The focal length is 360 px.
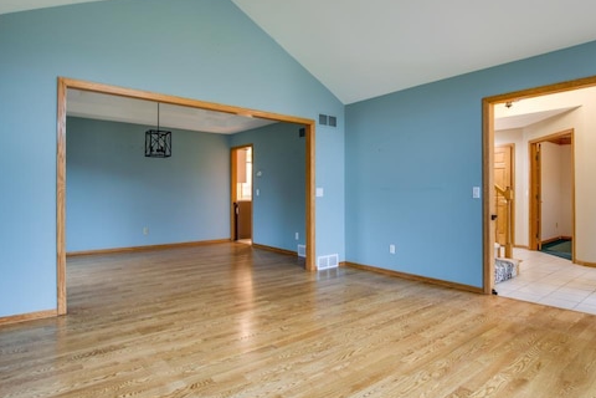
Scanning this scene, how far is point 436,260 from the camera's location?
435cm

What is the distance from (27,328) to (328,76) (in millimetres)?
4300

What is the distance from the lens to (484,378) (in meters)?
2.11

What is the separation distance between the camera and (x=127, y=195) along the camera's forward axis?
702 cm

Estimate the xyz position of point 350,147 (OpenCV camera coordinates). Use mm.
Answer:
(817, -795, 5419)

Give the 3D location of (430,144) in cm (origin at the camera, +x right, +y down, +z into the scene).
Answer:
(167, -68, 441)

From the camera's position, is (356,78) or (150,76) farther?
(356,78)

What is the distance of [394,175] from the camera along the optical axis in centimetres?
481

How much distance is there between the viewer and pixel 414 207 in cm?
460

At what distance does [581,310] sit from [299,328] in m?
2.71

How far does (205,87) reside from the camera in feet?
13.4

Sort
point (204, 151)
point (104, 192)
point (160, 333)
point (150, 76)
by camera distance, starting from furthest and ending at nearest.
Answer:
point (204, 151) → point (104, 192) → point (150, 76) → point (160, 333)

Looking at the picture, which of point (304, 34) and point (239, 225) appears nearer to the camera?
point (304, 34)

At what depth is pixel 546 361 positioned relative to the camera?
2317 mm

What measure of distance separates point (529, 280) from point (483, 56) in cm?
288

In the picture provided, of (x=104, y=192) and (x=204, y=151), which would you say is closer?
(x=104, y=192)

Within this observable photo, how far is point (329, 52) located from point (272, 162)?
2.94 m

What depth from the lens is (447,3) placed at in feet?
10.5

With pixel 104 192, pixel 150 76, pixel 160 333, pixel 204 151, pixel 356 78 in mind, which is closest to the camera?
pixel 160 333

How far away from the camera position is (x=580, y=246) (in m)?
5.42

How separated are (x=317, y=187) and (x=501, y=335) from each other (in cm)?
302

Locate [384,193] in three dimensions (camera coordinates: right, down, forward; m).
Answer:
(1.21, -0.08, 4.95)

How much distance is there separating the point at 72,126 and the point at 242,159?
12.3 ft
